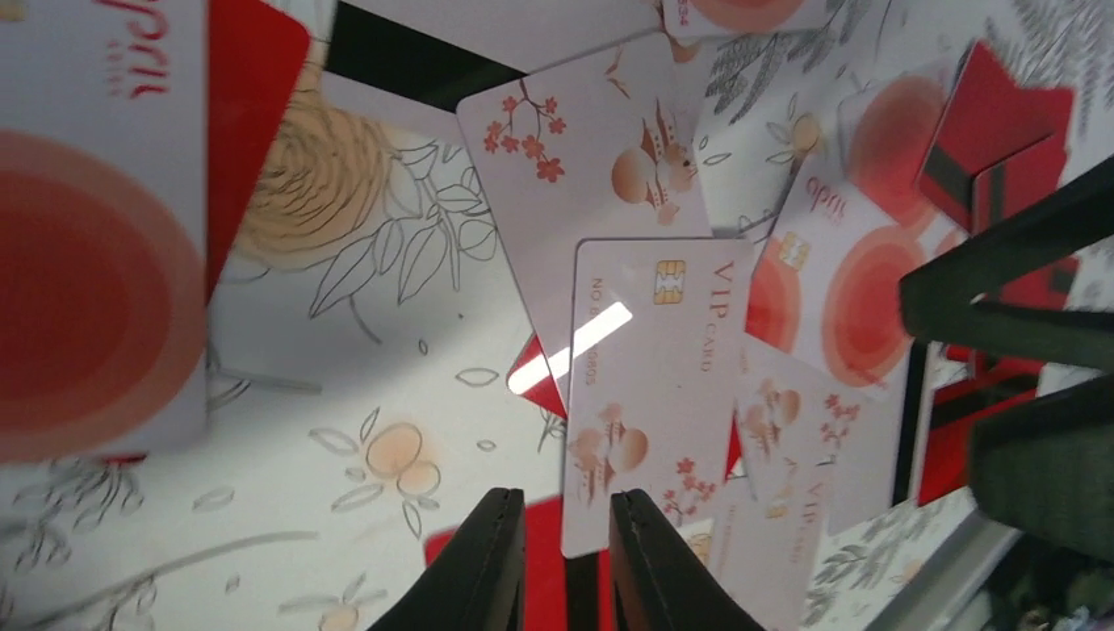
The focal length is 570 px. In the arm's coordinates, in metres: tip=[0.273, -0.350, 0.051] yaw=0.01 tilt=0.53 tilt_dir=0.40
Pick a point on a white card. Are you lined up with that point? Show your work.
White card: pixel (660, 303)
Where the gripper would land: (479, 423)
Error right in the image ~ 0.049 m
Error up in the image ~ 0.024 m
Image right, in the arm's axes = (cos(yaw), sin(yaw)) = (cos(0.01), sin(0.01)) = (1.000, 0.010)
Image up, in the arm's axes = (-sin(yaw), cos(yaw)) = (-0.010, 1.000)
Move = error right * image right + error up * image up = 0.049 * (1.000, 0.010) + 0.024 * (-0.010, 1.000) = (0.049, 0.024) m
Target = tip + move = (0.273, -0.350) + (0.049, 0.024) = (0.322, -0.326) m
Length of the move = sqrt(0.049**2 + 0.024**2) = 0.055 m
Lined up (within 0.02 m)? 0.055 >= 0.02, so no
